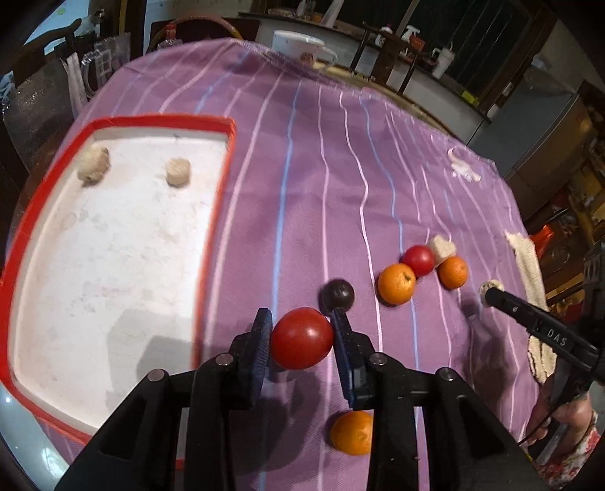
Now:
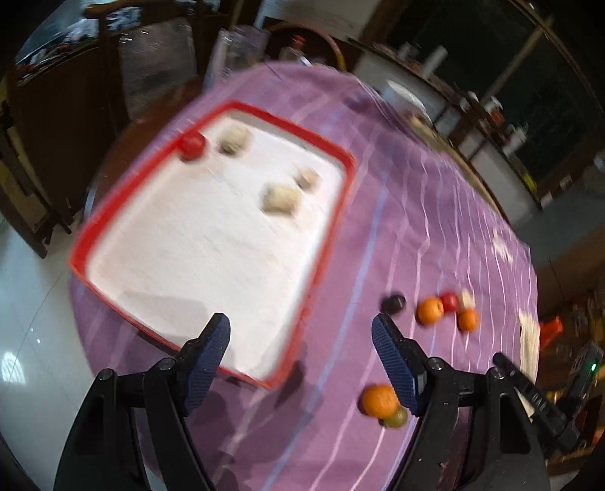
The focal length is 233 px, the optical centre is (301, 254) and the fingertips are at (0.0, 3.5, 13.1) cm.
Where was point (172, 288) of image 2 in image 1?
[69, 370]
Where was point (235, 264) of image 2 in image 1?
[112, 320]
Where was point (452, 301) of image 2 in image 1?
[424, 257]
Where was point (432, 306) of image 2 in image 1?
[394, 278]
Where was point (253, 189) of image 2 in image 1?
[119, 214]
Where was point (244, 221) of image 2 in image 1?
[112, 260]
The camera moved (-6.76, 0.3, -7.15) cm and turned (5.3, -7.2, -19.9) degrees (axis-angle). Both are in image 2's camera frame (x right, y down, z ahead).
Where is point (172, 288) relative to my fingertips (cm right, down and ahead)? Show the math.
In image 1: (69, 370)
Lens distortion: too large to triangulate
Depth by eye ≈ 17.3 cm
Right of the camera ≈ -10.8 cm
Down from the camera ≈ 2.9 cm
From the fingertips = (right, down, depth) - fingertips = (-10.8, 2.9, 17.3) - (0.0, 3.5, 13.1) = (-10.8, -0.6, 4.2) cm
Between the fingers? no
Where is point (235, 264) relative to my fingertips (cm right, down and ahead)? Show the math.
In image 1: (112, 320)
Lens distortion: too large to triangulate
Depth by eye ≈ 20.3 cm
Right of the camera ≈ -6.0 cm
Down from the camera ≈ 0.9 cm
From the fingertips = (right, down, depth) - fingertips = (-6.0, 0.9, 20.3) - (0.0, 3.5, 13.1) = (-6.0, -2.6, 7.2) cm
Between the fingers? no
